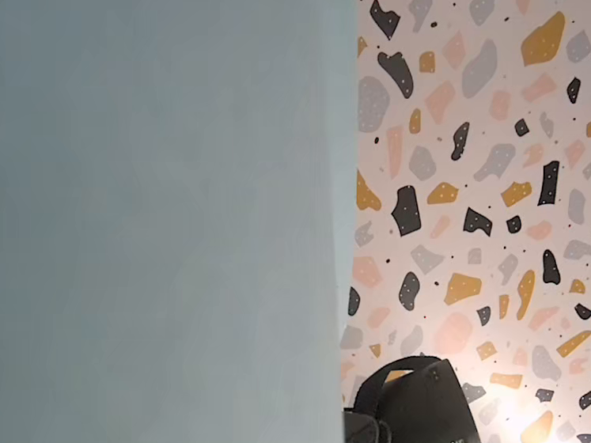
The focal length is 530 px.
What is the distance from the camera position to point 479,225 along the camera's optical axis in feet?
2.227

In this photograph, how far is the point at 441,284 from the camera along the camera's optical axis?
0.688 meters

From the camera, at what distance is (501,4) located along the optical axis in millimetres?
638

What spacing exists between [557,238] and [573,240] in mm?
24

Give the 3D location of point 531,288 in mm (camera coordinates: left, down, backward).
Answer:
(-323, 87, -694)

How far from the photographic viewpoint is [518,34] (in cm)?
64.4

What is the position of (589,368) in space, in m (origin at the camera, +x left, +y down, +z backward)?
(-0.430, 0.201, -0.715)

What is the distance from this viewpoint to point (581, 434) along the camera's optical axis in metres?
0.728

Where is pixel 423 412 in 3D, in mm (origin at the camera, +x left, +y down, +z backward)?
(-67, 94, -259)

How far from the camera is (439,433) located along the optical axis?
10.12 inches

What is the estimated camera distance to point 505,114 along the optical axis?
2.159ft

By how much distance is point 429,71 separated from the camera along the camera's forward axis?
0.648 meters

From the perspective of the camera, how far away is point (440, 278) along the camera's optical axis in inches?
27.02
